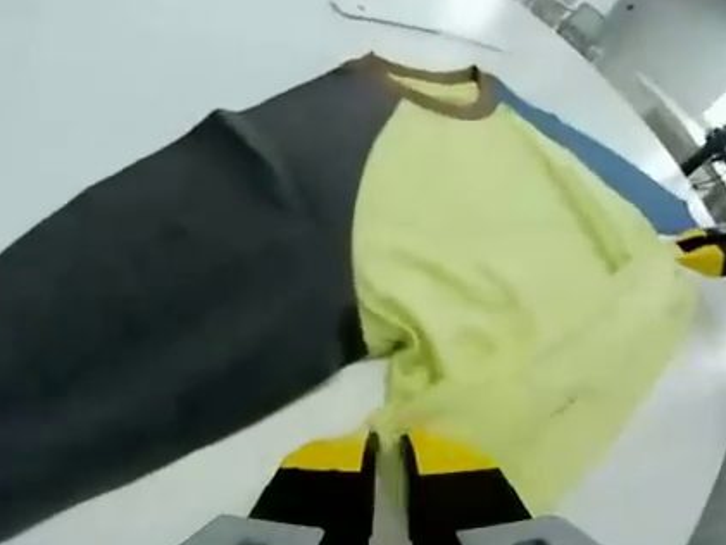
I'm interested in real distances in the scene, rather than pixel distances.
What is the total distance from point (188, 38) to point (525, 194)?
0.279m

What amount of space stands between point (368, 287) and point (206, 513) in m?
0.108

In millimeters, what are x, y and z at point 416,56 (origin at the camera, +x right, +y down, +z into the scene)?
(48, -206, 302)

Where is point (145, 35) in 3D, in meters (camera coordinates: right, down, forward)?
(-0.176, -0.188, 0.207)

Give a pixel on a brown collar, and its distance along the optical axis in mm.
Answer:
[440,88], 272 mm

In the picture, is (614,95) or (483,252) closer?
(483,252)

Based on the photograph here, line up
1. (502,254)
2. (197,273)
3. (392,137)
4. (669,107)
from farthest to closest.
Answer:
(669,107) → (392,137) → (502,254) → (197,273)

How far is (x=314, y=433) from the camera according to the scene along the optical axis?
123mm

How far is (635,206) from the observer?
1.021 ft

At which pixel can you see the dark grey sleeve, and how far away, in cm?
(112, 321), 11.3 cm

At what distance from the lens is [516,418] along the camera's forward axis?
0.140m

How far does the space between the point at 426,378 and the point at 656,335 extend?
8.32 inches

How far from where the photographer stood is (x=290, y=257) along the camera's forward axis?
15.0 centimetres

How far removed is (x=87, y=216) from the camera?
12.8cm

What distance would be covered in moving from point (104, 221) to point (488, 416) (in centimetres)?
18.4

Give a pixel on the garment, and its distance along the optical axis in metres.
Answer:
(509,268), 0.190 metres

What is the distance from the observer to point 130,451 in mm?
95

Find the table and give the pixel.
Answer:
[26,62]

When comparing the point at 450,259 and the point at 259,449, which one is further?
the point at 450,259

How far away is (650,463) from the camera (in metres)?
0.159

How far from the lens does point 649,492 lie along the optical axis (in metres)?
0.148
